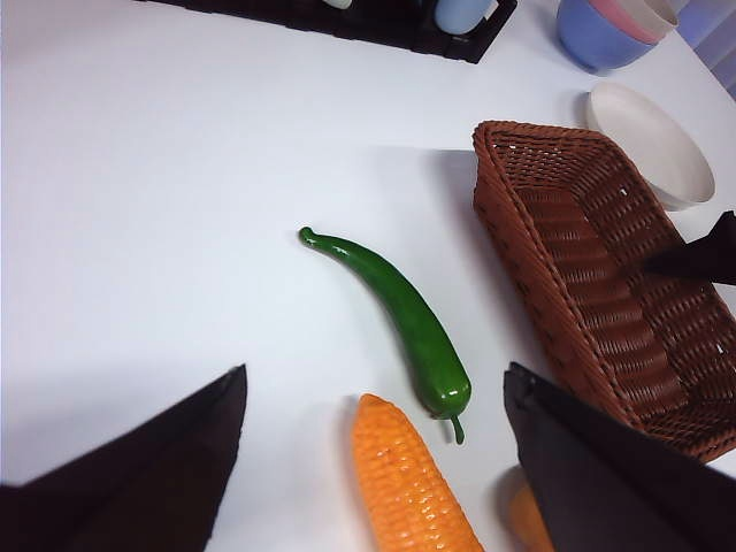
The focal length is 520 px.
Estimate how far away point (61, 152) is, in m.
0.337
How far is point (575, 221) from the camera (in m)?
0.505
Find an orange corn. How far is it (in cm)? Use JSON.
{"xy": [418, 516], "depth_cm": 25.7}
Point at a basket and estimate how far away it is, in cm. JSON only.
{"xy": [637, 342], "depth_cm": 44.9}
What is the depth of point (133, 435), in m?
0.094
